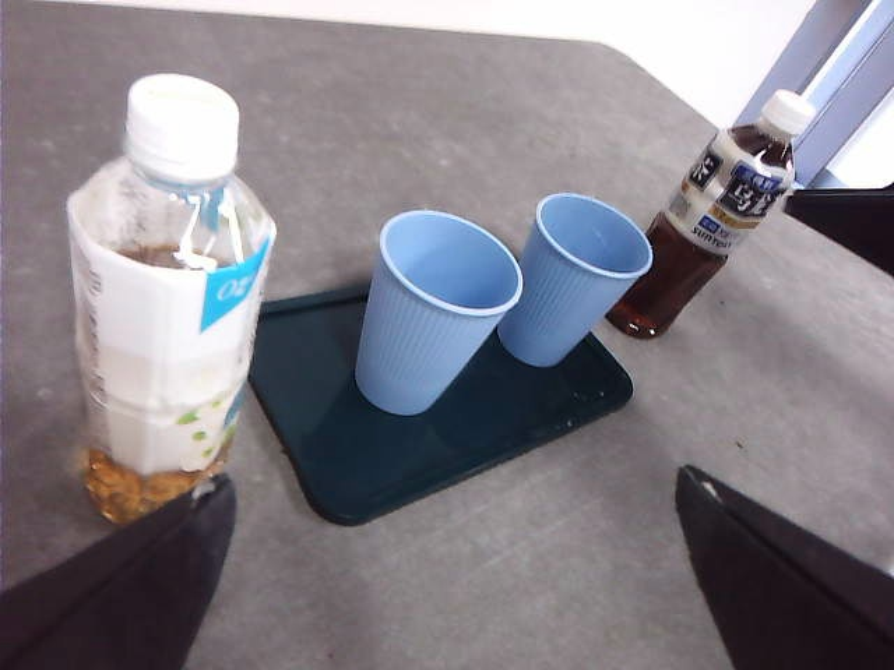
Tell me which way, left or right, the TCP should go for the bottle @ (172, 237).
From what I can see, left.
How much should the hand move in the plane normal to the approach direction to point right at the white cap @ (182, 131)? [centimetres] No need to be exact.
Move the gripper 8 cm to the left and 6 cm up.
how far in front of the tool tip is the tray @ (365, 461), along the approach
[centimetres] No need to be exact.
21 cm ahead.
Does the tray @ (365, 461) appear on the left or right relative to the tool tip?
The answer is left.
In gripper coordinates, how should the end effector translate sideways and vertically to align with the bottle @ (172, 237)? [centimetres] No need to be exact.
The sideways and vertical offset from the gripper's axis to the bottle @ (172, 237) is 9 cm to the left and 3 cm up.
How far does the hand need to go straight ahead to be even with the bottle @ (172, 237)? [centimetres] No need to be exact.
The bottle @ (172, 237) is 9 cm ahead.
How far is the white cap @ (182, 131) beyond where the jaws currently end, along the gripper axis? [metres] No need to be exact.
I'd say 0.08 m.
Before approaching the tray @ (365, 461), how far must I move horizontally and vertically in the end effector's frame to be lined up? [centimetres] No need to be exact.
The sideways and vertical offset from the gripper's axis to the tray @ (365, 461) is 5 cm to the left and 12 cm down.
